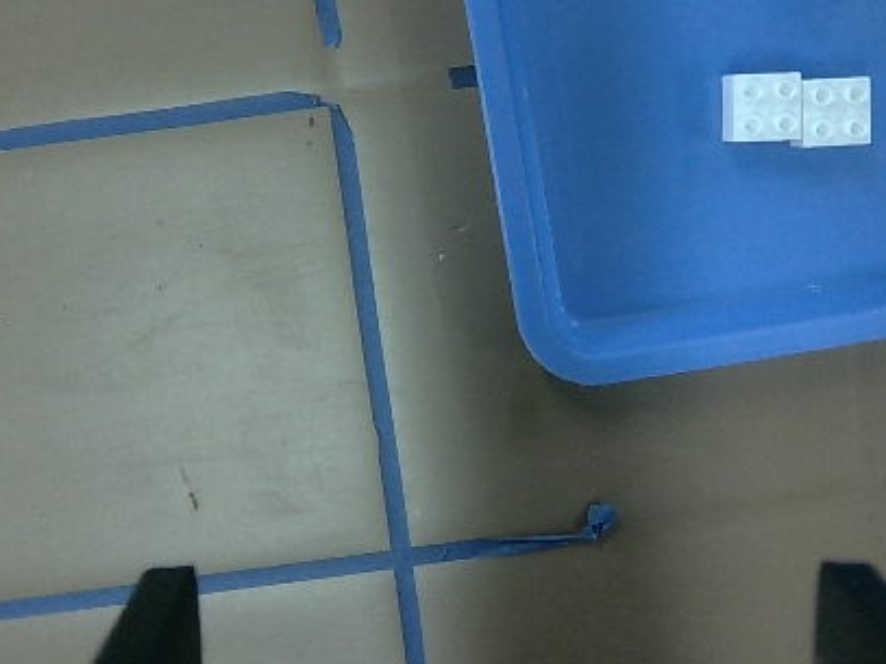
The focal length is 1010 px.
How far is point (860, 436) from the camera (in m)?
0.51
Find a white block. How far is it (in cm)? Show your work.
Location: (760, 101)
Endpoints: (723, 107), (800, 107)
Size in pixels = 800 - 723 = 77 px
Real size ≈ 3.5 cm
Distance from the camera = focal length * real size / size in pixels = 1010 * 3.5 / 77 = 45.9 cm
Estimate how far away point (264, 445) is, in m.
0.52
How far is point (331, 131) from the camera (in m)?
0.50
